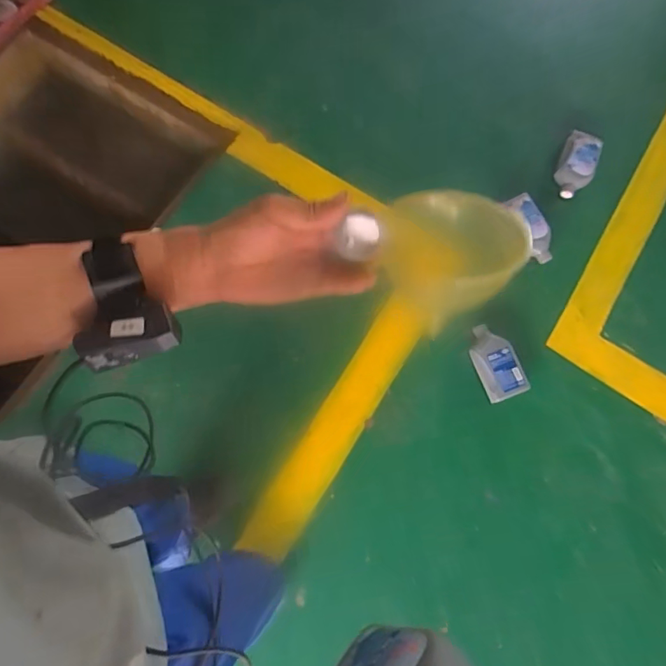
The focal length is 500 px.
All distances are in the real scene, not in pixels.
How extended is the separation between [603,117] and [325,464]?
1351mm

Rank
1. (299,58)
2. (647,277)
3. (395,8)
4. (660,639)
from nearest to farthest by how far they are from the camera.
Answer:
(660,639) → (647,277) → (395,8) → (299,58)

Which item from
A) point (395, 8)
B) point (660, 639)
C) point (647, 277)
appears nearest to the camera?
point (660, 639)

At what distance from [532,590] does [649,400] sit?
61.4cm

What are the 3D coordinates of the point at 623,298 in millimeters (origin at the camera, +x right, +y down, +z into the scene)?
(868, -104, 1485)

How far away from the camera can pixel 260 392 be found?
56.32 inches

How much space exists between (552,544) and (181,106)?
175.1 centimetres

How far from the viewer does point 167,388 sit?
1.39 meters

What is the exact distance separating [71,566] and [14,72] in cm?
194.3

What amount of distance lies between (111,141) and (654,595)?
2.31 m

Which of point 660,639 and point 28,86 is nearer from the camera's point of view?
point 660,639

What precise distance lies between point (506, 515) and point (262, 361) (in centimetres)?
80.4

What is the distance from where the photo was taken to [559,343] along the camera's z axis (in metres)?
1.44

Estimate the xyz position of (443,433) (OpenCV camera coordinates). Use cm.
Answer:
(31.6, 28.8, 142.0)

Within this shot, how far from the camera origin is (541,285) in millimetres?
1481

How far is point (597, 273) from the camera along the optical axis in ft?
4.95

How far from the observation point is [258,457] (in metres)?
1.42

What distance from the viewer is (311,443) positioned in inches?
52.77

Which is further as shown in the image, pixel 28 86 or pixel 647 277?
pixel 28 86

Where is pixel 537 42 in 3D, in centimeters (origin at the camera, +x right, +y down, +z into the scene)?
(69.2, -98.6, 168.6)

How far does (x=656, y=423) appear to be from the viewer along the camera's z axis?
1377mm

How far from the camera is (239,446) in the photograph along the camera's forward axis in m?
1.41

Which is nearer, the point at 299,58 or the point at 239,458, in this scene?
the point at 239,458
